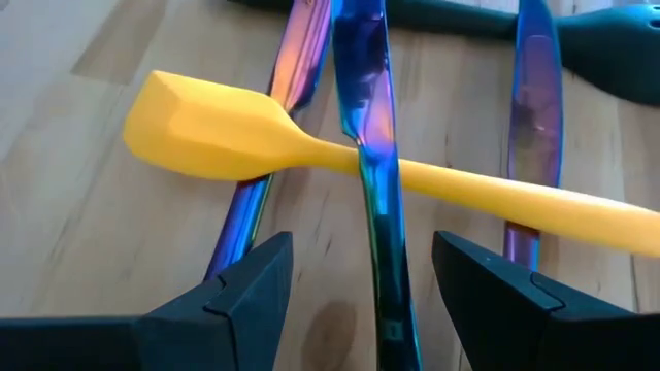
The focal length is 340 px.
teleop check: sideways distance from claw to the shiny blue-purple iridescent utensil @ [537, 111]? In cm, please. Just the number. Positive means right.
+7.2
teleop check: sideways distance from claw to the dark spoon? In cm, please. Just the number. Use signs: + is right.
+11.6
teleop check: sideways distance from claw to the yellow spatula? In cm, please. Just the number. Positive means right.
-5.6
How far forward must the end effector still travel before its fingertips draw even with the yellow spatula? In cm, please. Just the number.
2.3
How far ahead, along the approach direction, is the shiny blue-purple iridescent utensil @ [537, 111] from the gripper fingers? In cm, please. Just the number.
4.3
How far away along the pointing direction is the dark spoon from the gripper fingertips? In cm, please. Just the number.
7.2
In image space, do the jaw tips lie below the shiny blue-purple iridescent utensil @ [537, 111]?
yes
